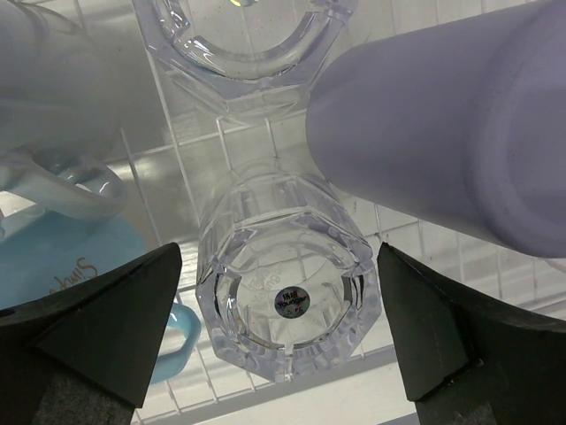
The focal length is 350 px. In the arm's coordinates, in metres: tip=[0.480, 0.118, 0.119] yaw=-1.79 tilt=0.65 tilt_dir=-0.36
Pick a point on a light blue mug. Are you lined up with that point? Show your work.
Light blue mug: at (51, 251)
Where the gripper would land if it went straight down: (277, 253)
Error right in the picture ≈ -0.088 m
Error up in the picture ≈ 0.006 m
Picture right, in the arm's axes = (cos(yaw), sin(yaw)) = (cos(-1.79), sin(-1.79)) = (-0.217, -0.976)
Picture up, in the arm's axes = (-sin(yaw), cos(yaw)) = (0.976, -0.217)
Move = error right · picture right + error up · picture up = -0.088 · (-0.217, -0.976) + 0.006 · (0.976, -0.217) = (0.025, 0.085) m
Target = tip + move = (0.480, 0.118) + (0.025, 0.085) = (0.505, 0.203) m
Distance to move = √(0.025² + 0.085²) = 0.089 m
Lined up (within 0.02 m)? 0.089 ≥ 0.02, so no
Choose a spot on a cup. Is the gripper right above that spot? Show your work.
Cup: at (59, 117)
Where the gripper would land if it went straight down: (277, 253)
Error right in the picture ≈ -0.084 m
Error up in the picture ≈ 0.057 m
Picture right, in the arm's axes = (cos(yaw), sin(yaw)) = (cos(-1.79), sin(-1.79)) = (-0.217, -0.976)
Picture up, in the arm's axes = (-sin(yaw), cos(yaw)) = (0.976, -0.217)
Move = error right · picture right + error up · picture up = -0.084 · (-0.217, -0.976) + 0.057 · (0.976, -0.217) = (0.074, 0.070) m
Target = tip + move = (0.480, 0.118) + (0.074, 0.070) = (0.554, 0.188) m
Distance to move = √(0.074² + 0.070²) = 0.102 m
Lined up (within 0.02 m)? 0.102 ≥ 0.02, so no
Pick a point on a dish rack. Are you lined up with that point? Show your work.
Dish rack: at (175, 150)
Where the gripper would land if it went straight down: (277, 253)
Error right in the picture ≈ -0.061 m
Error up in the picture ≈ 0.039 m
Picture right, in the arm's axes = (cos(yaw), sin(yaw)) = (cos(-1.79), sin(-1.79)) = (-0.217, -0.976)
Picture up, in the arm's axes = (-sin(yaw), cos(yaw)) = (0.976, -0.217)
Move = error right · picture right + error up · picture up = -0.061 · (-0.217, -0.976) + 0.039 · (0.976, -0.217) = (0.051, 0.051) m
Target = tip + move = (0.480, 0.118) + (0.051, 0.051) = (0.531, 0.169) m
Distance to move = √(0.051² + 0.051²) = 0.072 m
Lined up (within 0.02 m)? 0.072 ≥ 0.02, so no
